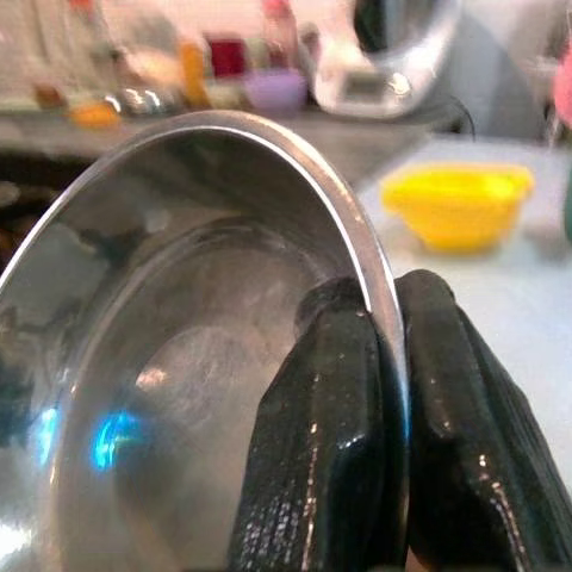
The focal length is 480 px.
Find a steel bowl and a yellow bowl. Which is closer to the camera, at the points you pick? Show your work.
Steel bowl: at (136, 322), depth ~ 17.0 cm
Yellow bowl: at (476, 219), depth ~ 37.5 cm
Depths: 17.0 < 37.5
Closer: steel bowl
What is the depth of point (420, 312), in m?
0.08
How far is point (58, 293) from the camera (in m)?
0.16
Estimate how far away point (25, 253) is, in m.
0.16
